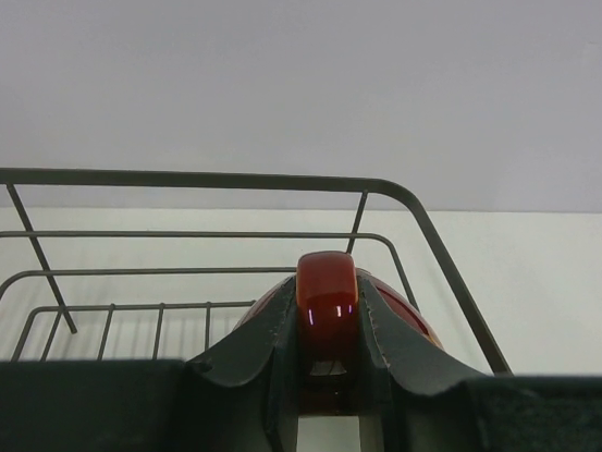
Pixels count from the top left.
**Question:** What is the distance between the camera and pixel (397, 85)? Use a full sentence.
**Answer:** Pixel (397, 85) lies at roughly 0.331 meters from the camera.

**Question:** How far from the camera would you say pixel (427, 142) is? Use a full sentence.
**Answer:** Along the camera's viewing axis, pixel (427, 142) is 0.370 meters out.

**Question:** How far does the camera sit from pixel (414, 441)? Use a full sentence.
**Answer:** The z-distance from the camera to pixel (414, 441) is 0.055 meters.

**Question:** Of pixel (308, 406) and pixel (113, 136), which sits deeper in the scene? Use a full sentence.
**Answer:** Between pixel (308, 406) and pixel (113, 136), the object deeper in the scene is pixel (113, 136).

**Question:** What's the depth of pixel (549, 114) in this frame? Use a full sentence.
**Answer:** Pixel (549, 114) appears at a camera distance of 0.363 meters.

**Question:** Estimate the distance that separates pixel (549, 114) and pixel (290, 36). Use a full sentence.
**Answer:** The straight-line distance between pixel (549, 114) and pixel (290, 36) is 0.238 meters.

